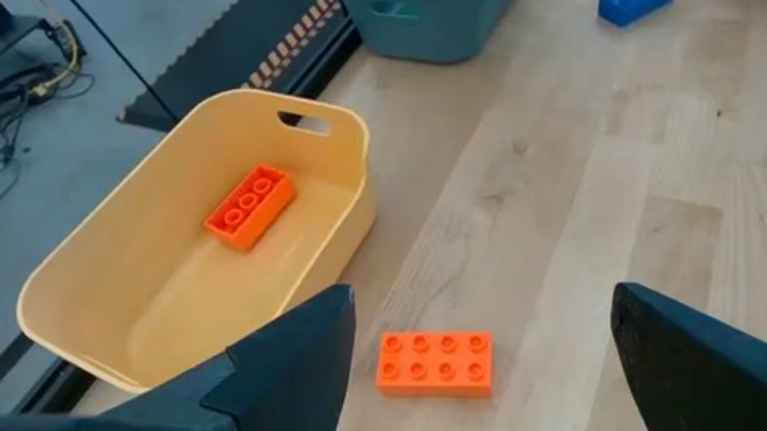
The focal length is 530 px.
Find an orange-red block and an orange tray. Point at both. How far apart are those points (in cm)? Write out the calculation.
Orange-red block: at (434, 363), depth ≈ 29.2 cm
Orange tray: at (143, 297), depth ≈ 35.6 cm
Difference in the image plane ≈ 20.1 cm
Depth difference = 35.6 − 29.2 = 6.4 cm
Distance = √(difference in the image plane² + depth difference²) = √(20.1² + 6.4²) = 21.1 cm
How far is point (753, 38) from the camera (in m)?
0.436
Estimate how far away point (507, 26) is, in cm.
50.3
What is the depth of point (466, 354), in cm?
29.1
